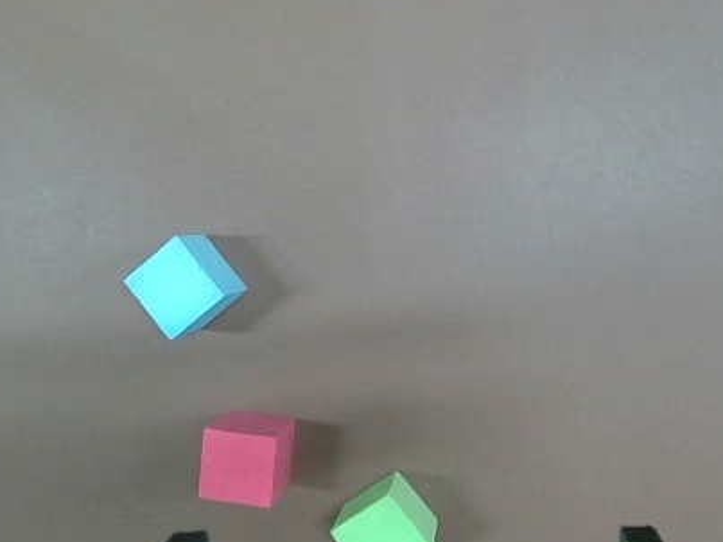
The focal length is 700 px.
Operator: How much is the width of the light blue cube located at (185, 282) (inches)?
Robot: 3 in
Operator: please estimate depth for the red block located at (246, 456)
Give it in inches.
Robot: 22 in
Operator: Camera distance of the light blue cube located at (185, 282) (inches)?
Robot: 21 in
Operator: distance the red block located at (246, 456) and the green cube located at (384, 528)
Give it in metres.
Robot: 0.13 m
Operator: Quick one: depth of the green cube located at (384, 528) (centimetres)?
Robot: 55 cm
